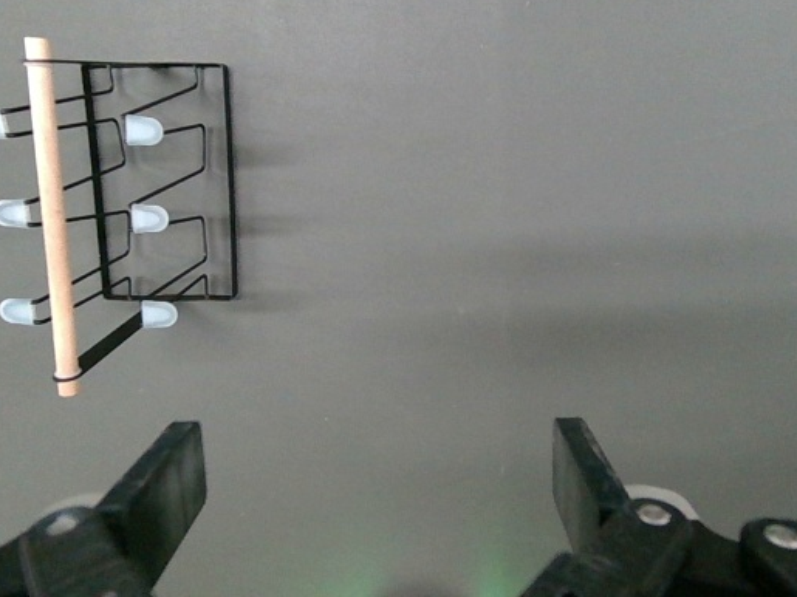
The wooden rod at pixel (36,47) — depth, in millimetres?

Approximately 375mm.

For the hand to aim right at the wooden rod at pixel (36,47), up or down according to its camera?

Up.

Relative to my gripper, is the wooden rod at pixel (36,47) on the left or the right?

Left.

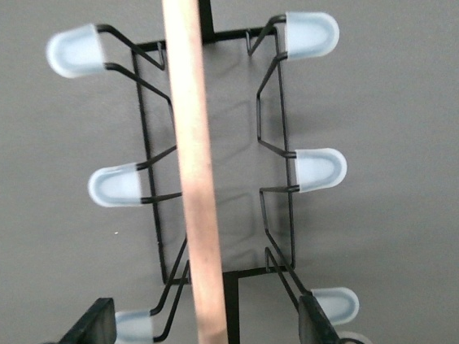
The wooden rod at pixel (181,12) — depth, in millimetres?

Approximately 117mm.

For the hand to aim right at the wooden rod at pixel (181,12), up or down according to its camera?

Up.

